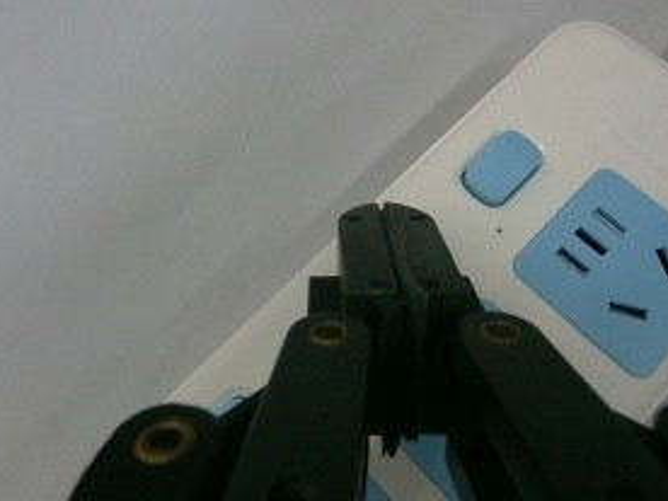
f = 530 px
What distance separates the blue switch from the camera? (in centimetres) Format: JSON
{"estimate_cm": 12.1}
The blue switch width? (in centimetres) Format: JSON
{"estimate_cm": 1.3}
